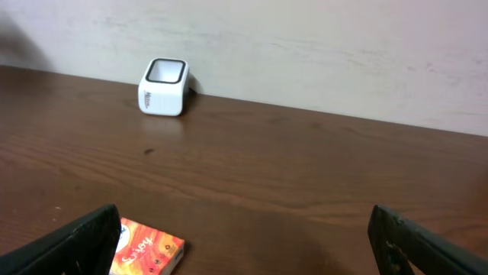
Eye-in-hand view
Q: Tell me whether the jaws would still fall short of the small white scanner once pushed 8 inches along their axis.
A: Yes
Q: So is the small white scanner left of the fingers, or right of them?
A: Left
